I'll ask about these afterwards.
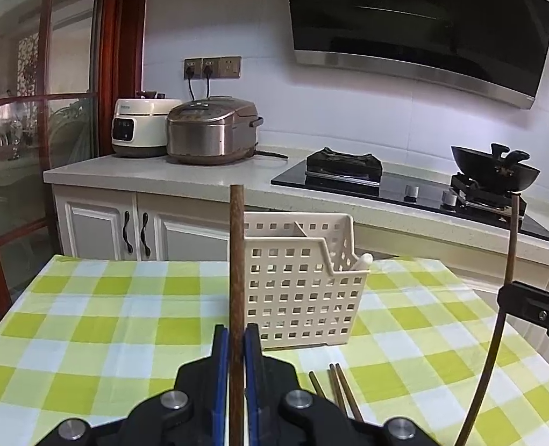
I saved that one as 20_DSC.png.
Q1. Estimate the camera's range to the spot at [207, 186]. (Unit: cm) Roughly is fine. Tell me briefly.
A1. Approximately 77 centimeters.

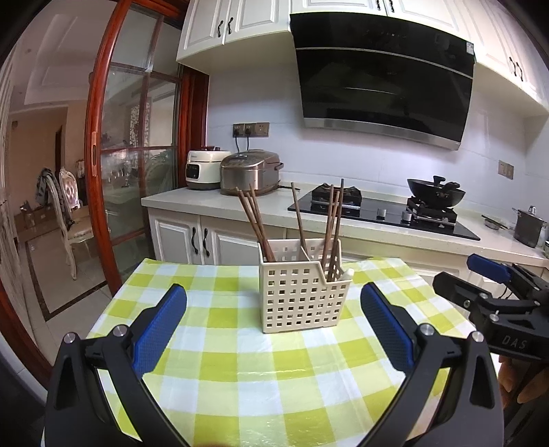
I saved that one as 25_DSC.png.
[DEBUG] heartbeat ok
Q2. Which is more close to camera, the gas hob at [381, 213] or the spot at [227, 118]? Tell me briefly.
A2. The gas hob at [381, 213] is closer.

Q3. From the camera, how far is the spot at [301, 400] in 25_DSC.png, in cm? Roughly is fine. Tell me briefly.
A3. Around 21 centimeters.

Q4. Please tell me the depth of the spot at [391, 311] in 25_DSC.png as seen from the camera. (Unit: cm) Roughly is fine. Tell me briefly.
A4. Somewhere near 8 centimeters.

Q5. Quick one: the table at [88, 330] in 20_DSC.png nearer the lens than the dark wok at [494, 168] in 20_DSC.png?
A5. Yes

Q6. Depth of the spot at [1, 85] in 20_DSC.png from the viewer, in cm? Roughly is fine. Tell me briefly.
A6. The camera is 77 centimeters from the spot at [1, 85] in 20_DSC.png.

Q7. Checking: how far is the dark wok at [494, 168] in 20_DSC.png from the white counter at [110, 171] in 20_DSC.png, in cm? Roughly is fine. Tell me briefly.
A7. ~108 centimeters

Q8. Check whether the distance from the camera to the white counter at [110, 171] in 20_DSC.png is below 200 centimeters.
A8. Yes

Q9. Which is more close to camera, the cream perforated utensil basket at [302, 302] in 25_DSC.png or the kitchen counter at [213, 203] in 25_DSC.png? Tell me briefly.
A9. The cream perforated utensil basket is nearer.

